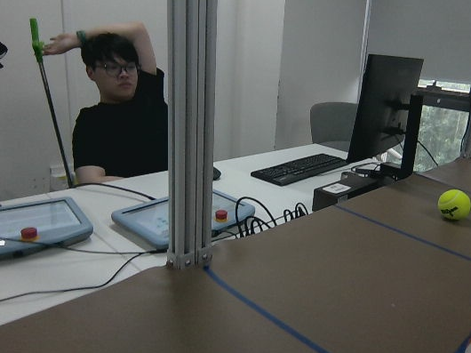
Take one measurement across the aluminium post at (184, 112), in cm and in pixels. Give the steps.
True span ~ 6.6 cm
Edges: (169, 112), (214, 112)
Span in pixels = 214 - 169 = 45 px
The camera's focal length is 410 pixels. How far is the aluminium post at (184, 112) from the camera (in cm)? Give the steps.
Depth = focal length * true span / span in pixels = 410 * 6.6 / 45 = 60.1 cm
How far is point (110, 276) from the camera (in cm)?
78.1
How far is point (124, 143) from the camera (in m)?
1.52
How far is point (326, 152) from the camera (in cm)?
178.1
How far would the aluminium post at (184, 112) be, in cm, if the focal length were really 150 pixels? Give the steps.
Depth = focal length * true span / span in pixels = 150 * 6.6 / 45 = 22.0 cm
